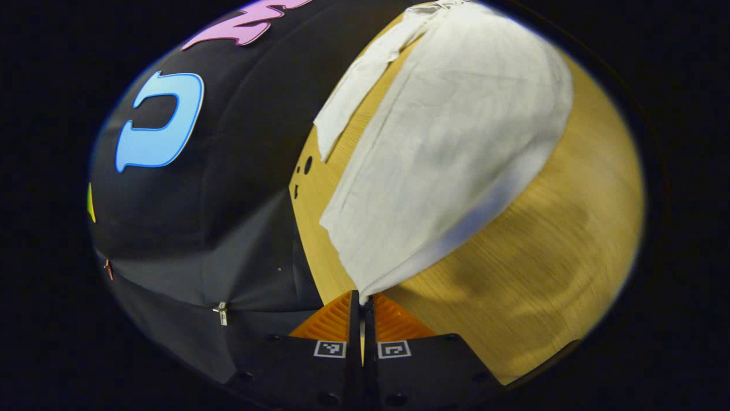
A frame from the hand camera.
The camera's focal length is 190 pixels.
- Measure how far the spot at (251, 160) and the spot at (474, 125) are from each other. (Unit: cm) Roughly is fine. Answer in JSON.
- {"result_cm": 56}
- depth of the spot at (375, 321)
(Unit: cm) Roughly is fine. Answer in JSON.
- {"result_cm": 9}
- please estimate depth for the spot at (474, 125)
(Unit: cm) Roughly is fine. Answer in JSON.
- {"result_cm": 11}
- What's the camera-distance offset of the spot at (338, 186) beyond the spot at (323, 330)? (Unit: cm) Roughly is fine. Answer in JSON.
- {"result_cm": 20}
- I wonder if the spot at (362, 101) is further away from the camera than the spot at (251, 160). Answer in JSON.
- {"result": false}
